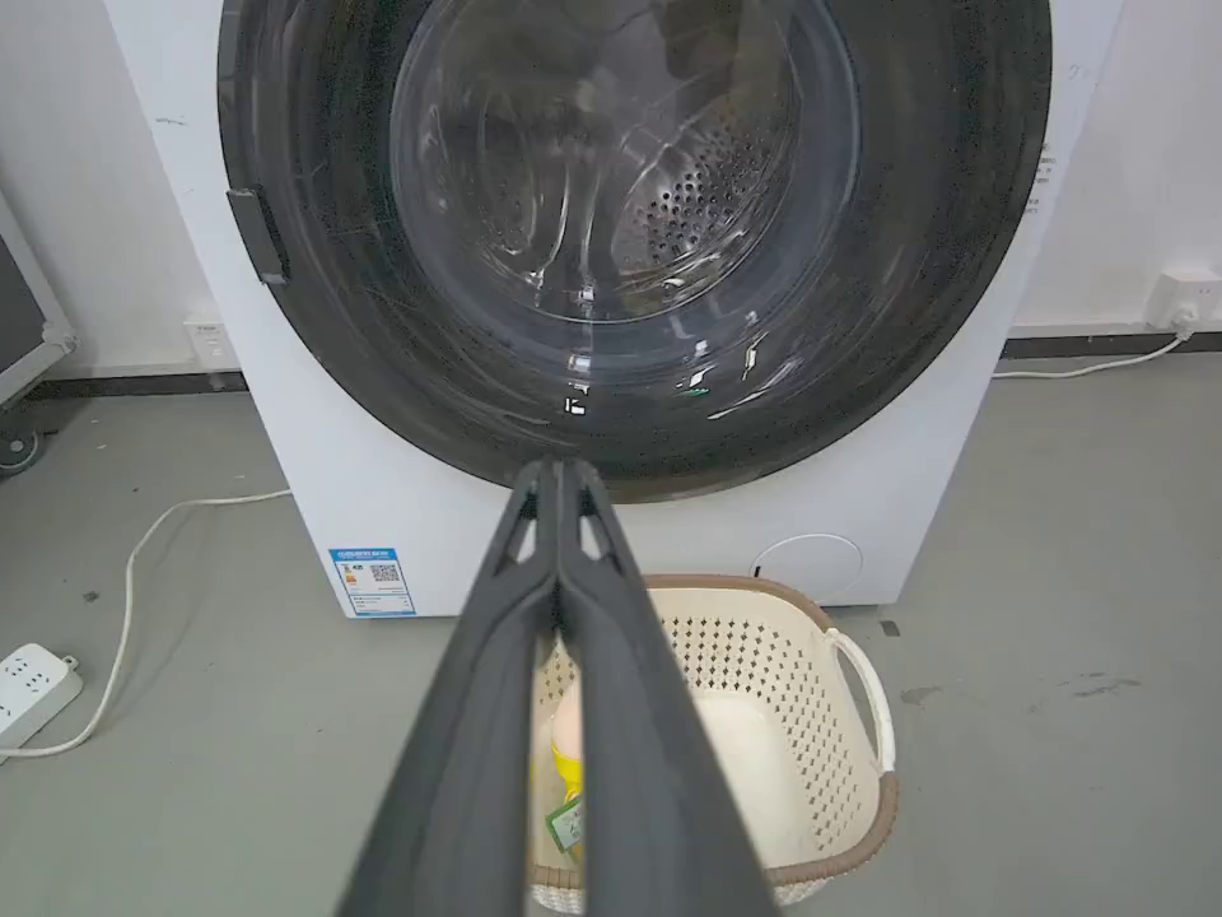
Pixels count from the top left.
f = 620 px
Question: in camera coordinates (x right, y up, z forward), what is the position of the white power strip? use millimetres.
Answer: (-588, -268, 658)

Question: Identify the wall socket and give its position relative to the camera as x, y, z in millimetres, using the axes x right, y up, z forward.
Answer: (1017, 253, 967)

